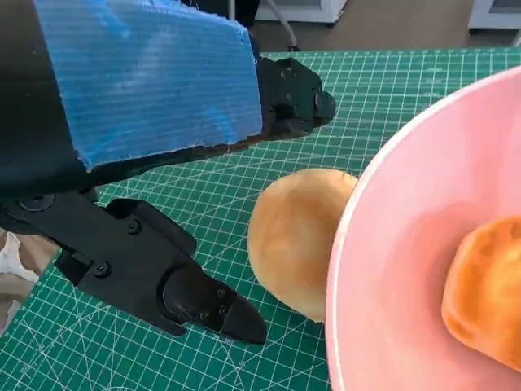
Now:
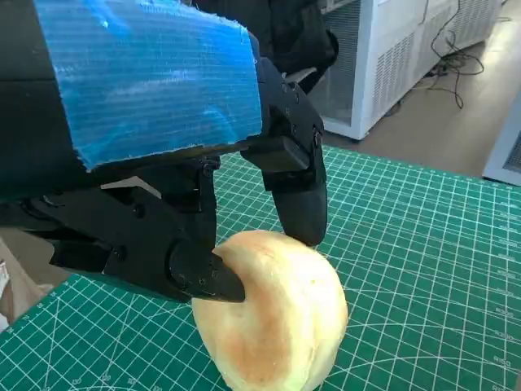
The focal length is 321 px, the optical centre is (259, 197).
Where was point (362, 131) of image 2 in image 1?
[335, 11]
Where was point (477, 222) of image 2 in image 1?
[404, 96]
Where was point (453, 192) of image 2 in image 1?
[384, 71]
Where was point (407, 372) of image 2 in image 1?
hidden
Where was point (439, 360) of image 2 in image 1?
hidden
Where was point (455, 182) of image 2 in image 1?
[387, 60]
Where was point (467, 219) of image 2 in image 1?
[396, 95]
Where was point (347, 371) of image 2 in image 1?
hidden
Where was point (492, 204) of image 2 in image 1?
[419, 74]
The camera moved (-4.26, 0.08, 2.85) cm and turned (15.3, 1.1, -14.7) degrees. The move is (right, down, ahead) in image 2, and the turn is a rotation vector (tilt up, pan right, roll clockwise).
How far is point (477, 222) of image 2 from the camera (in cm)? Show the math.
Same point in image 1: (404, 96)
Lens distortion: small
Without the rotation = (404, 96) rotated by (-15.3, -1.1, 14.7) degrees = (402, 222)
Disparity in x = 402 - 477 = -75 px
Pixels from centre = 402 - 259 = 143 px
Depth = (focal length * move right - pixels from centre * move ahead) / disparity = (321 * (-4.26) - 143 * 2.85) / (-75) = (-1367.46 - 407.55) / (-75) = -1775.01 / (-75) = 23.7 cm
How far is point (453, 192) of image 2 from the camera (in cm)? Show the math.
Same point in image 1: (384, 71)
Lens distortion: small
Without the rotation = (384, 71) rotated by (-15.3, -1.1, 14.7) degrees = (386, 194)
Disparity in x = 386 - 453 = -67 px
Pixels from centre = 386 - 259 = 127 px
Depth = (focal length * move right - pixels from centre * move ahead) / disparity = (321 * (-4.26) - 127 * 2.85) / (-67) = (-1367.46 - 361.95) / (-67) = -1729.41 / (-67) = 25.8 cm
